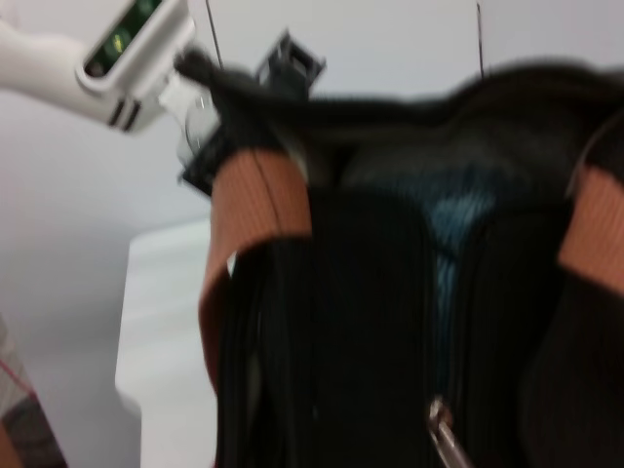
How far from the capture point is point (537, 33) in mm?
799

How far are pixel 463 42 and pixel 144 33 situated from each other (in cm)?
63.8

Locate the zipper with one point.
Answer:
(440, 416)

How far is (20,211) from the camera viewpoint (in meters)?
0.829

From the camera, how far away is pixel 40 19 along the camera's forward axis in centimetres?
74.8

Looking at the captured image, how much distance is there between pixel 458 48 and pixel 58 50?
2.091 ft

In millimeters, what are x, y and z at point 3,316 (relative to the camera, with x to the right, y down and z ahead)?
(-469, 121, 886)

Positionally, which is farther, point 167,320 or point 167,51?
point 167,320

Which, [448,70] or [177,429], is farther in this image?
[448,70]

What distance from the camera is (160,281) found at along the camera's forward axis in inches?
30.14

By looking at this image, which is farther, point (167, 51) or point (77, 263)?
point (77, 263)

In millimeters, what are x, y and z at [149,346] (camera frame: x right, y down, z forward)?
(-183, 121, 643)

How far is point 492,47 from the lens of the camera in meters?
0.885

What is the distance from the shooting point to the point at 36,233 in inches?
33.31

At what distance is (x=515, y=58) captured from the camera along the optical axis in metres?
0.852

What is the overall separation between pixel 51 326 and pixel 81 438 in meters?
0.221

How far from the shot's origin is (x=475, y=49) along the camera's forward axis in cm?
90.9

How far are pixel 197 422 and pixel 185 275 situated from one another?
269mm
